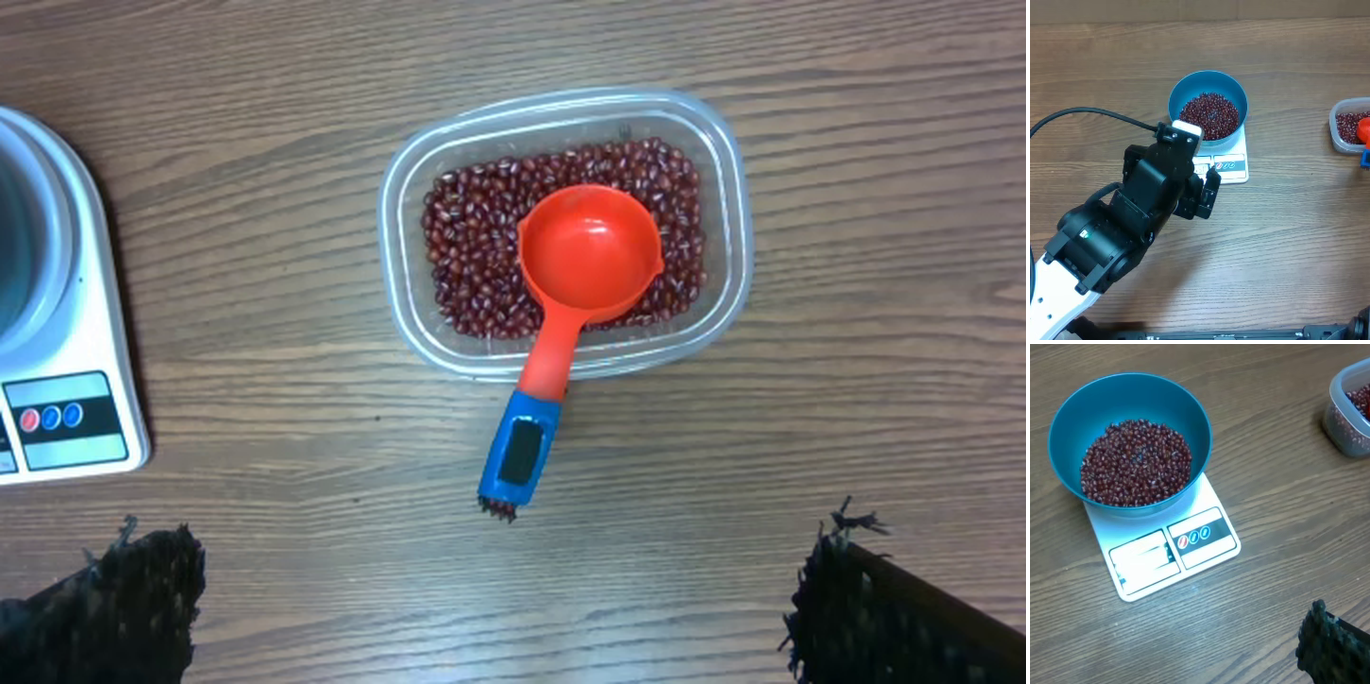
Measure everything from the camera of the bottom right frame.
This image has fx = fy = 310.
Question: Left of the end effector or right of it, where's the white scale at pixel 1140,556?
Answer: left

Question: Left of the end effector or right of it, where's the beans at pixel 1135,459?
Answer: left

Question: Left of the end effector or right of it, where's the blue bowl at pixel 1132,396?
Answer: left

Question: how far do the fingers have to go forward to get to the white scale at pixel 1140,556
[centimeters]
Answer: 22.3 cm

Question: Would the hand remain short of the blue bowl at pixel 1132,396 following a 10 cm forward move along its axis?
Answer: yep

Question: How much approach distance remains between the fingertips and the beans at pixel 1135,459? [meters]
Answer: 0.288 m

